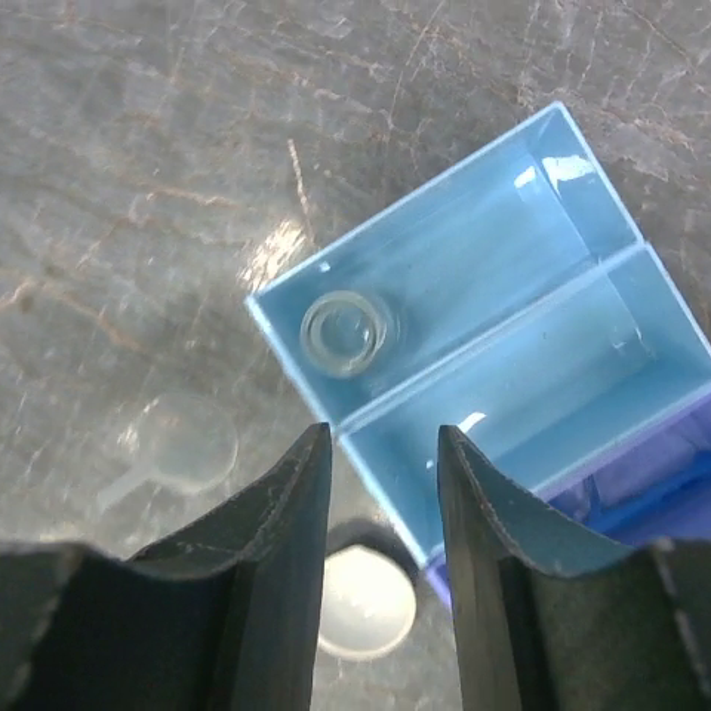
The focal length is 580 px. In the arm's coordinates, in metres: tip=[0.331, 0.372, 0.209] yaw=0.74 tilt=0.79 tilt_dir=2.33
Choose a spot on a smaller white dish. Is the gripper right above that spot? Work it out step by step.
Smaller white dish: at (368, 613)
Spot straight below the gripper: (396, 368)
Offset right in the picture ≈ -0.018 m
Offset up in the picture ≈ -0.144 m
Picture right, in the arm's axes = (cos(yaw), sin(yaw)) = (cos(0.74), sin(0.74)) = (0.738, 0.674)
Picture up, in the arm's axes = (-sin(yaw), cos(yaw)) = (-0.674, 0.738)
Move = offset right * picture right + offset up * picture up = -0.018 * (0.738, 0.674) + (-0.144) * (-0.674, 0.738) = (0.084, -0.118) m
New position = tip + move = (0.331, 0.372) + (0.084, -0.118) = (0.415, 0.254) m
Length of the move = sqrt(0.084^2 + (-0.118)^2) = 0.145 m
Lined up (within 0.02 m)? 0.145 >= 0.02, so no
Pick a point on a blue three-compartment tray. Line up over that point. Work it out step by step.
Blue three-compartment tray: at (502, 307)
Spot straight below the gripper: (396, 368)
Offset right in the picture ≈ 0.061 m
Offset up in the picture ≈ 0.035 m
Picture right, in the arm's axes = (cos(yaw), sin(yaw)) = (cos(0.74), sin(0.74)) = (0.738, 0.674)
Picture up, in the arm's axes = (-sin(yaw), cos(yaw)) = (-0.674, 0.738)
Move = offset right * picture right + offset up * picture up = 0.061 * (0.738, 0.674) + 0.035 * (-0.674, 0.738) = (0.021, 0.067) m
New position = tip + move = (0.331, 0.372) + (0.021, 0.067) = (0.352, 0.439) m
Length of the move = sqrt(0.021^2 + 0.067^2) = 0.070 m
Lined up to begin with (within 0.02 m)? 0.070 >= 0.02, so no
